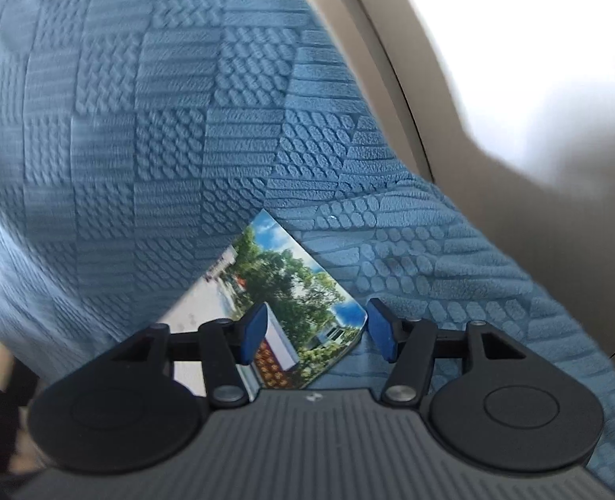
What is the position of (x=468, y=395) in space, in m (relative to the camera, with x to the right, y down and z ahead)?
(0.035, 0.032, 0.052)

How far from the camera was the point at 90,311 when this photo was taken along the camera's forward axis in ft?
0.755

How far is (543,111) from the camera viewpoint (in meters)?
0.148

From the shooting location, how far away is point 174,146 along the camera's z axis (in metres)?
0.202

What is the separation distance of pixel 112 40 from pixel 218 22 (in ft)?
0.283

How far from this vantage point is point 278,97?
0.671 feet

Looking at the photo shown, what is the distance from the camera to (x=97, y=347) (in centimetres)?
24.2

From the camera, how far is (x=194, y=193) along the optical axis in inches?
8.94

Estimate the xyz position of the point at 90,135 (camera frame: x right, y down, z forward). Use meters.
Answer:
(-0.172, -0.088, 0.173)

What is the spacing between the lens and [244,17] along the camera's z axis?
0.166 meters

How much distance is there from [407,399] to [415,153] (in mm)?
331

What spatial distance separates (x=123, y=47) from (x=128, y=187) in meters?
0.114

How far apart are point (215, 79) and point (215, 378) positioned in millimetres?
204

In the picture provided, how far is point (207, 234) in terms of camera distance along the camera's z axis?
250mm

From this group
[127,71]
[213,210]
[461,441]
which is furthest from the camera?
[213,210]

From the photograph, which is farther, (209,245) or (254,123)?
(209,245)

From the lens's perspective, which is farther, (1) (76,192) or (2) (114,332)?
(2) (114,332)
